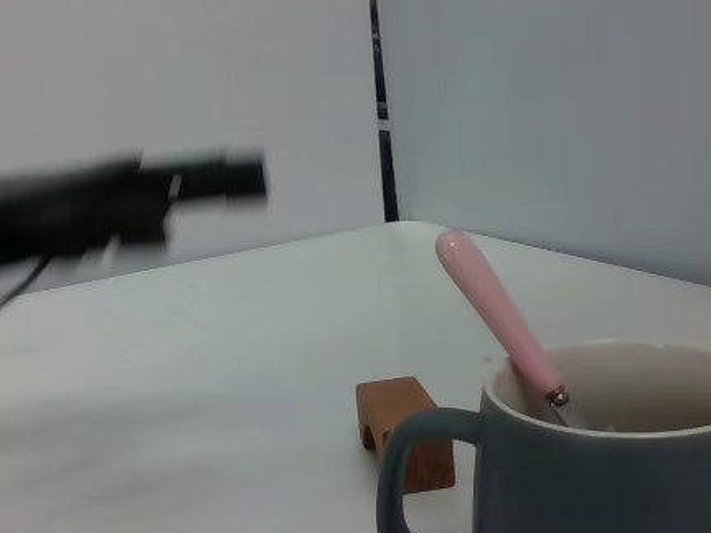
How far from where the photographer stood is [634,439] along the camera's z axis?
0.249 meters

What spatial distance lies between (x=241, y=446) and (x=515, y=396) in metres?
0.220

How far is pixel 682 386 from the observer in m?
0.307

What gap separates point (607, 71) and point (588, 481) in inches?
20.79

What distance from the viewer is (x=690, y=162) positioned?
684 mm

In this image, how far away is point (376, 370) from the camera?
22.77 inches

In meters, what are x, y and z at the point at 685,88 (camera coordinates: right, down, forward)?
(0.220, -0.119, 0.675)

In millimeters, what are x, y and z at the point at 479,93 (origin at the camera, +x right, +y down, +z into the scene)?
(106, -148, 856)

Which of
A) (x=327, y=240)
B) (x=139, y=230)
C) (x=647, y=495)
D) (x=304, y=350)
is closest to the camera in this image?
(x=647, y=495)

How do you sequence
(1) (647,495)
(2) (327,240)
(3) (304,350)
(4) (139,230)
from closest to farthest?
(1) (647,495), (4) (139,230), (3) (304,350), (2) (327,240)

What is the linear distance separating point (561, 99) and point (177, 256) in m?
0.360

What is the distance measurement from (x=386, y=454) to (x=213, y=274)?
0.547 m

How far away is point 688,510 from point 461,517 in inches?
6.53

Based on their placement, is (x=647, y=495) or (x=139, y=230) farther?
(x=139, y=230)

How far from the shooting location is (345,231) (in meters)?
0.961

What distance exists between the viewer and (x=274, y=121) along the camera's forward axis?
910 mm

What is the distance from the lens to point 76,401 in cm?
56.8

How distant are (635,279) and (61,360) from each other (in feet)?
1.310

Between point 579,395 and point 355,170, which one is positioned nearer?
point 579,395

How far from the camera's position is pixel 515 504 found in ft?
0.888

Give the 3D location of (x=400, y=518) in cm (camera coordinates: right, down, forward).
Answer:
(1.4, 7.9, 31.7)

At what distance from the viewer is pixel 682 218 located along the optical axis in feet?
2.304
